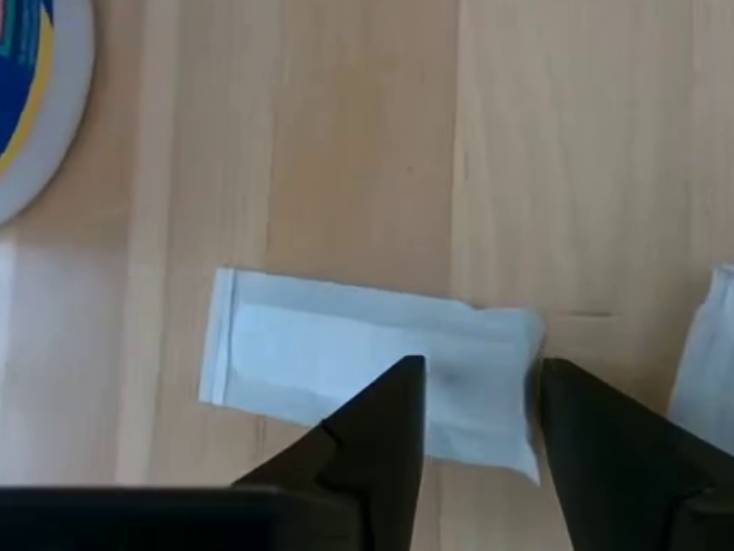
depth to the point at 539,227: 10.2 centimetres.
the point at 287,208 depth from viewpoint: 12.8 centimetres.
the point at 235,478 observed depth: 13.2 centimetres.
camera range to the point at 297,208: 12.7 centimetres.
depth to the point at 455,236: 10.9 centimetres.
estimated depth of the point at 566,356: 9.8 centimetres.
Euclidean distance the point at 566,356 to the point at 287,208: 6.9 centimetres.
